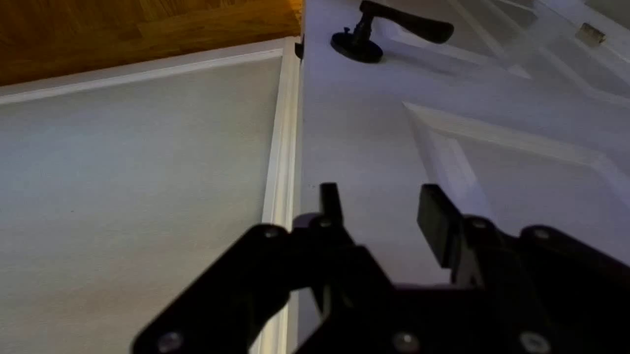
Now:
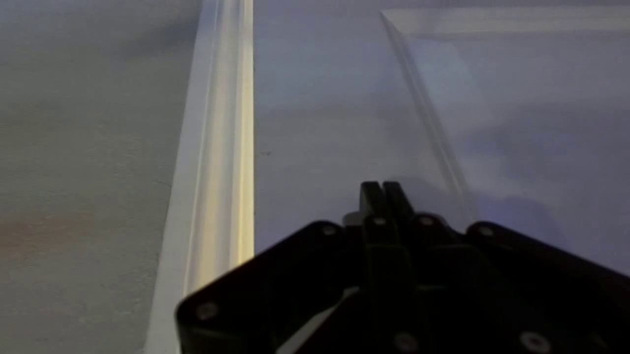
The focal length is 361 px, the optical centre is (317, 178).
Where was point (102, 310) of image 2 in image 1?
out of view
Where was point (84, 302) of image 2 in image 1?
out of view
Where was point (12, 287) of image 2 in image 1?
out of view
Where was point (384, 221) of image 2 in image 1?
on the gripper
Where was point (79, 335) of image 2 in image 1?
out of view
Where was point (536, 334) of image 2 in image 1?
on the gripper
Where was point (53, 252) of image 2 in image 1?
out of view
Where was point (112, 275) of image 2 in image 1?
out of view
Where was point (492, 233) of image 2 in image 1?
on the gripper
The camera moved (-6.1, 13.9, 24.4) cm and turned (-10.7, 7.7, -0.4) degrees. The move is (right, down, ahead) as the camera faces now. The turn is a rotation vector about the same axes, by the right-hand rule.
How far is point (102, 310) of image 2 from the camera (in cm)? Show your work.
Same point in image 1: out of view, so can't triangulate
Estimated depth ≈ 23.2 cm
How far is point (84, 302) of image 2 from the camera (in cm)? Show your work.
Same point in image 1: out of view, so can't triangulate
Estimated depth ≈ 23.5 cm
